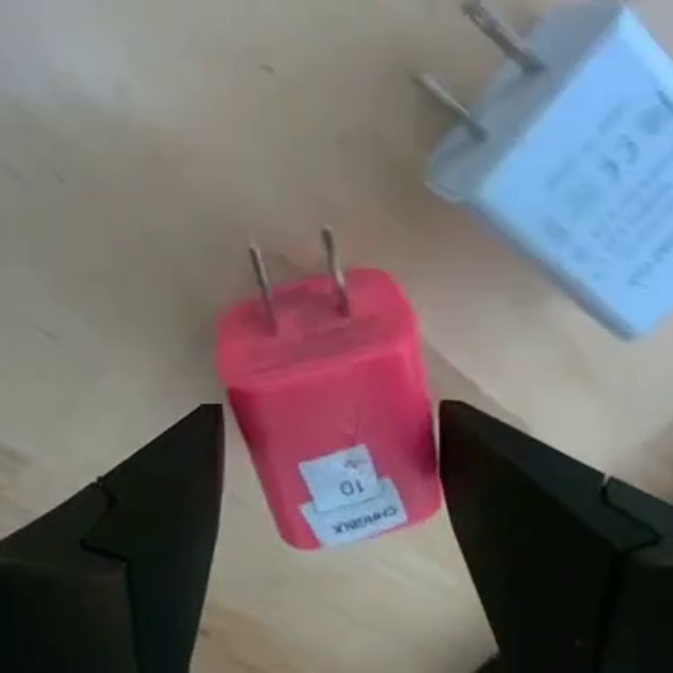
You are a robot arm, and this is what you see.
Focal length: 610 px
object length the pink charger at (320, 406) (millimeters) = 49
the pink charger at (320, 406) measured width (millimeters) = 33
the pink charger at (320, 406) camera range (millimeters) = 100
